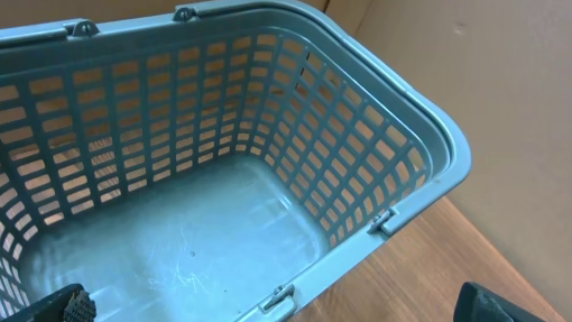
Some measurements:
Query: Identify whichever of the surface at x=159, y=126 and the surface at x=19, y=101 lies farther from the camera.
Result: the surface at x=159, y=126
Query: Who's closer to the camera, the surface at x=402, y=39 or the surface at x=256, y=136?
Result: the surface at x=256, y=136
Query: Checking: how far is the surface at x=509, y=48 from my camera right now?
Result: approx. 57.5 centimetres
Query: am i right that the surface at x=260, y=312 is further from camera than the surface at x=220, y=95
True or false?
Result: false
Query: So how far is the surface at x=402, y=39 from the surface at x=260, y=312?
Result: approx. 65.5 centimetres
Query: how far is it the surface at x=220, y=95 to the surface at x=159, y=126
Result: approx. 8.8 centimetres
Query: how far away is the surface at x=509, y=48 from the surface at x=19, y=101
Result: approx. 64.8 centimetres
